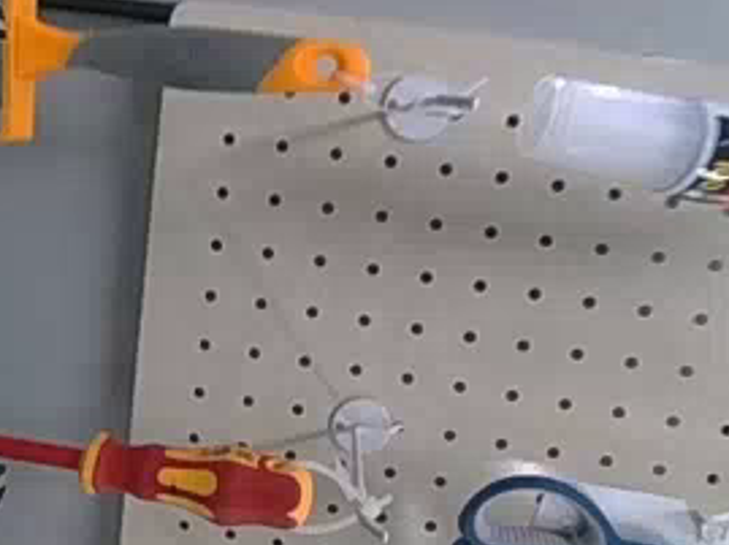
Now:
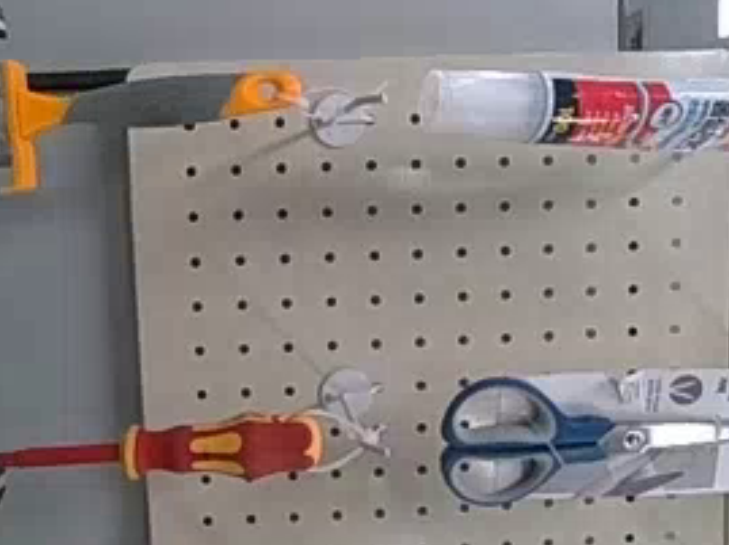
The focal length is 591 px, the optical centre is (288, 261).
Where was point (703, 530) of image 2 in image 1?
out of view
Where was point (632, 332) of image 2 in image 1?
[727, 431]
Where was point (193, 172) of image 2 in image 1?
[231, 140]
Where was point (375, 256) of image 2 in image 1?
[427, 278]
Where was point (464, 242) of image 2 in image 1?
[540, 283]
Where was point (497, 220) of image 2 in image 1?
[588, 264]
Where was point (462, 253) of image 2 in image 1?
[534, 295]
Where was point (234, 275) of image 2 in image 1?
[258, 268]
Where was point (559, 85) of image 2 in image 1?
[725, 126]
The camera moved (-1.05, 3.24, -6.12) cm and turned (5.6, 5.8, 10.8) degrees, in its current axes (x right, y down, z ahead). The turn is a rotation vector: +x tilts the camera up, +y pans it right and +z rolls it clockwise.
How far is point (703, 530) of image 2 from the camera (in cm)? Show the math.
In image 1: out of view, so can't triangulate
Depth by eye ≈ 41.0 cm
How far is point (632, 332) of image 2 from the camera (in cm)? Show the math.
In image 1: (727, 431)
Lens distortion: small
Without the rotation = (727, 431) rotated by (-5.6, -5.8, -10.8) degrees = (678, 404)
Shift in y = 404 − 332 = 72 px
Pixels from centre = 404 − 261 = 143 px
Depth = (focal length × move down − pixels from centre × move ahead) ÷ shift = (591 × 3.24 − 143 × (-6.12)) ÷ 72 = (1914.84 − (-875.16)) ÷ 72 = 2790 ÷ 72 = 38.8 cm
